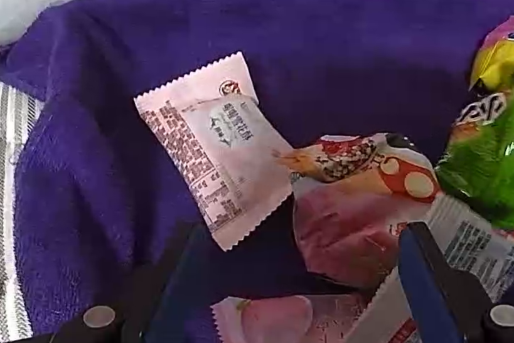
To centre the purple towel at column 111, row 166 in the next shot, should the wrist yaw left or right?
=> left
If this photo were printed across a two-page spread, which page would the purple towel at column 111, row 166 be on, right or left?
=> left
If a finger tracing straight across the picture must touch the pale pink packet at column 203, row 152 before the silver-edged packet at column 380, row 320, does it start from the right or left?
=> left
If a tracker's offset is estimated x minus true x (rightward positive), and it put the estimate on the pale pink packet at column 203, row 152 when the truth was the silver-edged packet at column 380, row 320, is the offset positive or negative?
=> negative
